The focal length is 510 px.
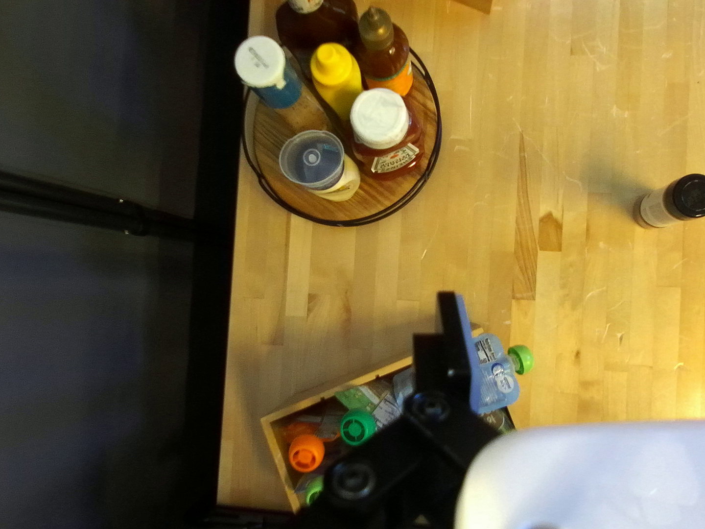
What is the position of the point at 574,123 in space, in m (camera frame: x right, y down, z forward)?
(0.271, -0.173, 0.613)

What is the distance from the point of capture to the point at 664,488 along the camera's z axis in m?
0.067

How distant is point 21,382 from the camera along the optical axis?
22.22 inches

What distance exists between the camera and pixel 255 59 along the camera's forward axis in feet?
1.412

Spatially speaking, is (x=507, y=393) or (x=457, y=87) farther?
(x=457, y=87)

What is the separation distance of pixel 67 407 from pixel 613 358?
0.647 m

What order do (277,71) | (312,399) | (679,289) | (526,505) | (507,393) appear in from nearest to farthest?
(526,505) < (277,71) < (507,393) < (312,399) < (679,289)

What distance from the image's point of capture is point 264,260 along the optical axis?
67.0 cm

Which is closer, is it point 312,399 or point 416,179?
point 312,399

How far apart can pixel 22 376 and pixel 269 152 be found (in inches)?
14.31

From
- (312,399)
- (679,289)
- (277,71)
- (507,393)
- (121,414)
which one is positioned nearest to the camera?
(277,71)

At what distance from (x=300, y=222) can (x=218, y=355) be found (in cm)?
40.2

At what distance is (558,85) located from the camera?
61.8cm

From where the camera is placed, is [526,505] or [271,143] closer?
[526,505]

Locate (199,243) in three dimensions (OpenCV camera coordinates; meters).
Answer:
(-0.256, -0.035, 0.896)

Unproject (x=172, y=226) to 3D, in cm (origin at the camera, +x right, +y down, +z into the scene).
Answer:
(-27.5, -5.8, 81.9)

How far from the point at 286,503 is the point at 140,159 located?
0.511 m

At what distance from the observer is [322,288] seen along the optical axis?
2.153 feet

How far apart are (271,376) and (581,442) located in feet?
2.013

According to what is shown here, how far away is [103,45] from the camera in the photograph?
0.678m

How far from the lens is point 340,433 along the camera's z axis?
497 millimetres

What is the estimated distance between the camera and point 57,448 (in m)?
0.611

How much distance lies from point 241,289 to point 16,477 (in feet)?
0.993
